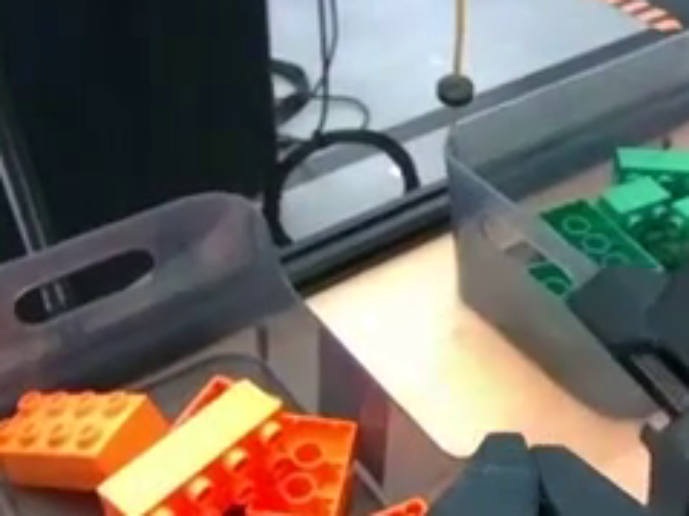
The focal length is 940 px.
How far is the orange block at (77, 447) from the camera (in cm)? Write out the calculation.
True span ≈ 3.5 cm
Endpoints: (77, 393), (77, 488)
Span in pixels = 488 − 393 = 95 px
Distance from the camera = focal length × true span / span in pixels = 940 × 3.5 / 95 = 34.6 cm
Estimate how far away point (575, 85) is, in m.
0.467
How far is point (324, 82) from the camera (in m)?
2.158
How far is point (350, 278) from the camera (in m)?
0.457
